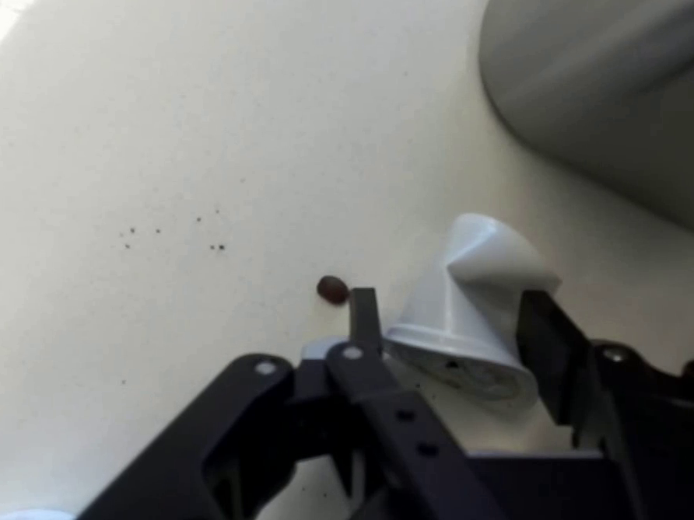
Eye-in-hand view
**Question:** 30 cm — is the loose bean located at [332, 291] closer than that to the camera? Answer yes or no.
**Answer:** Yes

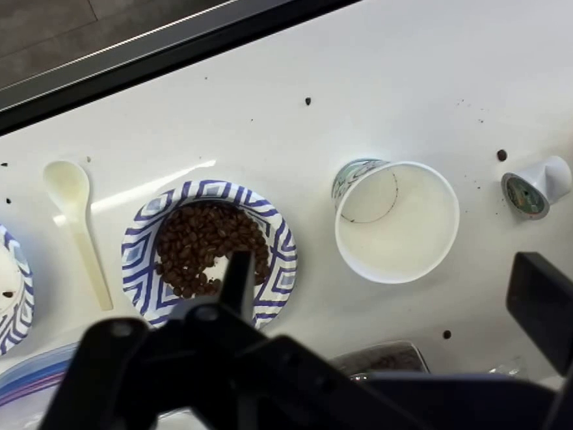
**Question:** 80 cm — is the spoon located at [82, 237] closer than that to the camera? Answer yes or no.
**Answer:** Yes

